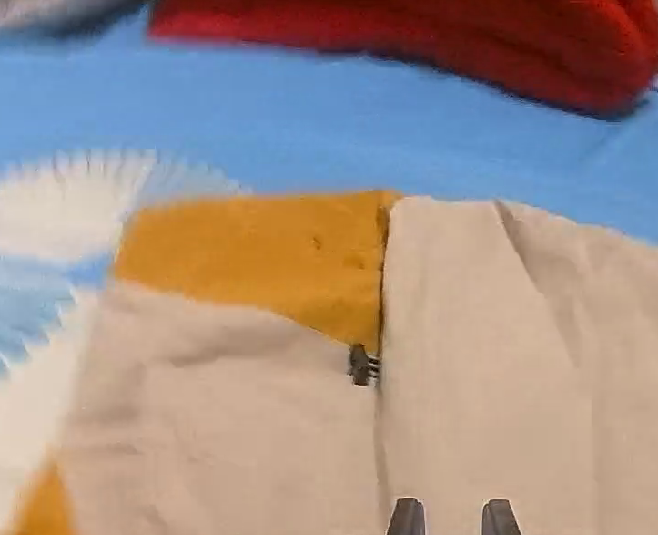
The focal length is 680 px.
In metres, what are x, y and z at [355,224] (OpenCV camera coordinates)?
(0.015, -0.025, 0.403)

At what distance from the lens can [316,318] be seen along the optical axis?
0.329 metres

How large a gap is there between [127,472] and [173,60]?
0.491 m

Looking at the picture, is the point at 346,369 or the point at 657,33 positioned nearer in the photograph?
the point at 346,369

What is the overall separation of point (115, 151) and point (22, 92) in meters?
0.160

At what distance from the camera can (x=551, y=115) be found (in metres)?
0.667

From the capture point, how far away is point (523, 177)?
54.7 centimetres

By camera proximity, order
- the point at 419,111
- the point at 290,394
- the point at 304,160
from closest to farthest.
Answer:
the point at 290,394, the point at 304,160, the point at 419,111

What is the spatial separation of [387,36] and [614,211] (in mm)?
313

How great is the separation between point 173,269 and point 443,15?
0.455 meters

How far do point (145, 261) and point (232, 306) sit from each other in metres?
0.065

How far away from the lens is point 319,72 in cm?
66.0

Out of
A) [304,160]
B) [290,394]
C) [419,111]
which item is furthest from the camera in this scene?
[419,111]

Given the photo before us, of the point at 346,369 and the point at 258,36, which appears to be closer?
the point at 346,369

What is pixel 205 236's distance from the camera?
0.379 m

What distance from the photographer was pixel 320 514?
0.260 meters

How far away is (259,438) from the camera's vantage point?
11.17 inches

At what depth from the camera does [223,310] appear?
0.327 m

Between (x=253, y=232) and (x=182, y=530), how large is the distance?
7.39 inches

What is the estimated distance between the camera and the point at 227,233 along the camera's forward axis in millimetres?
385

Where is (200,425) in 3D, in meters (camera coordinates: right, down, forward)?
(-0.057, 0.066, 0.284)

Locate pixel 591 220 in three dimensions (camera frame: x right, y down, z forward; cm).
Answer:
(20.7, -4.1, 51.0)

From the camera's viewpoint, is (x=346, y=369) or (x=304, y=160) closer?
(x=346, y=369)
